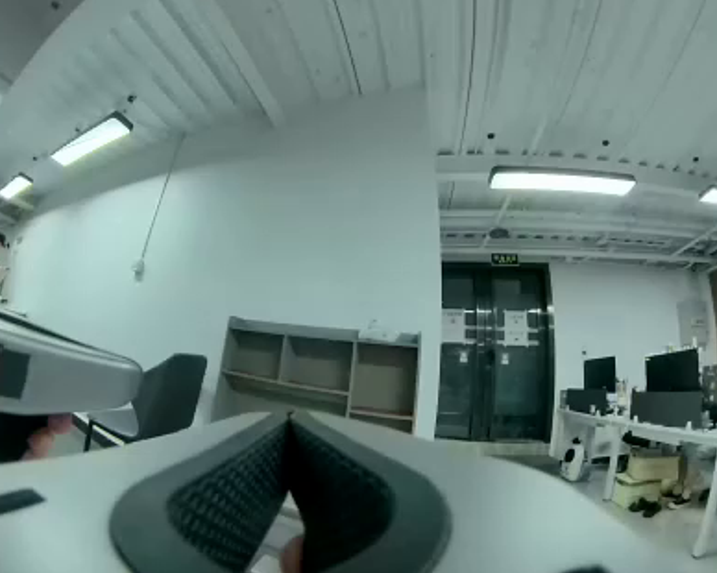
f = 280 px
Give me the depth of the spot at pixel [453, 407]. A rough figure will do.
It's roughly 12ft from the lens.
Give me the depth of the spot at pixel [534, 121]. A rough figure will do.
It's roughly 6ft from the lens.
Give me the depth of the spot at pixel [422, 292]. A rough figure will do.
It's roughly 4ft from the lens.
